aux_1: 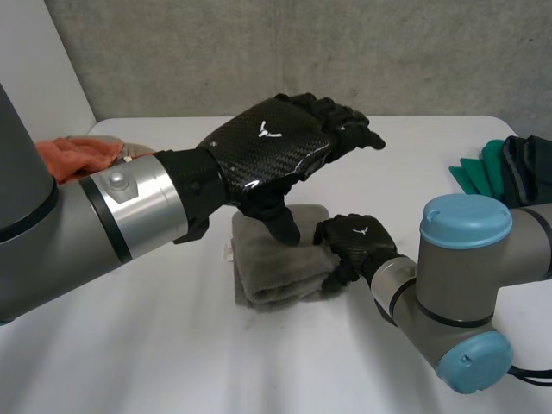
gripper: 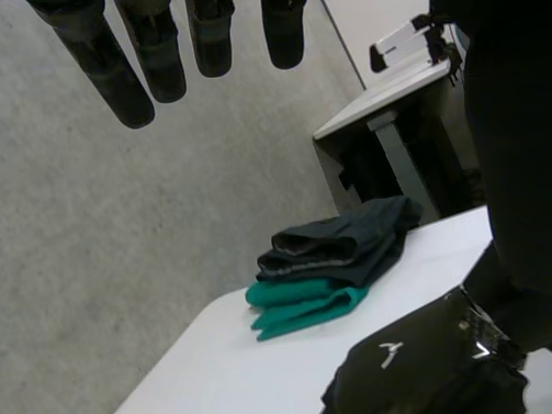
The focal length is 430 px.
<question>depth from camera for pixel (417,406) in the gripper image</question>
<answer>0.21 m, roughly.</answer>
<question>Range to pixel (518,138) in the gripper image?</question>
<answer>0.17 m or so.</answer>
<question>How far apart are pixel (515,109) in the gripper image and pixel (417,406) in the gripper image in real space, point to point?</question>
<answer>It comes to 0.15 m.</answer>
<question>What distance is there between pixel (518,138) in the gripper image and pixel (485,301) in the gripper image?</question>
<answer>Around 0.10 m.</answer>
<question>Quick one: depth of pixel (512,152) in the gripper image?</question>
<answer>Approximately 0.17 m.</answer>
